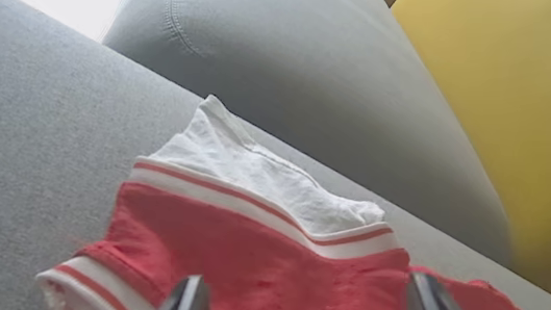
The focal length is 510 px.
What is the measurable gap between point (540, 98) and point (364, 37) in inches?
12.22

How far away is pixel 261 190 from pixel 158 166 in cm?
5.9

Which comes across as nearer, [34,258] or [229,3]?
[34,258]

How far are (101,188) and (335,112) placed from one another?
37.6 centimetres

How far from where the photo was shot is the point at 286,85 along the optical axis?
0.54m

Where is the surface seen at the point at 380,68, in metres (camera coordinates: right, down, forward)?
(0.148, -0.122, 0.724)

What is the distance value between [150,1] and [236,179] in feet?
1.22

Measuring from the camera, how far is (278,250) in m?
0.23

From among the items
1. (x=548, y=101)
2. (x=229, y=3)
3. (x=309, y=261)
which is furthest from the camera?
(x=548, y=101)

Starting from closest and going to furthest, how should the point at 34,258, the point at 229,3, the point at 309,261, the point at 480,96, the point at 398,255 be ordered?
the point at 34,258 → the point at 309,261 → the point at 398,255 → the point at 229,3 → the point at 480,96

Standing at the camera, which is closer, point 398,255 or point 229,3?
point 398,255

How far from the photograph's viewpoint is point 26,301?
0.536 ft

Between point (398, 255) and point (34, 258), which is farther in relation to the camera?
point (398, 255)

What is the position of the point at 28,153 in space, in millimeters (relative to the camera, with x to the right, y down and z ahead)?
(-101, 0, 215)

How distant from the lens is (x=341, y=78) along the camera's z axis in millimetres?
604

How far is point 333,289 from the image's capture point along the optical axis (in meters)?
0.24

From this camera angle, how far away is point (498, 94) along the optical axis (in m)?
0.90

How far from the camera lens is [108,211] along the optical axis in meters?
0.21

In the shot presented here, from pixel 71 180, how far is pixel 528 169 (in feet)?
2.37

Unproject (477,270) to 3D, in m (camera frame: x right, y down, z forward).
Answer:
(0.160, 0.092, 0.388)

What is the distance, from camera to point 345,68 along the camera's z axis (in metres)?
0.63

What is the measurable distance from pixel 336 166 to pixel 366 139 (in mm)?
49

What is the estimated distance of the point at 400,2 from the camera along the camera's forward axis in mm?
1423
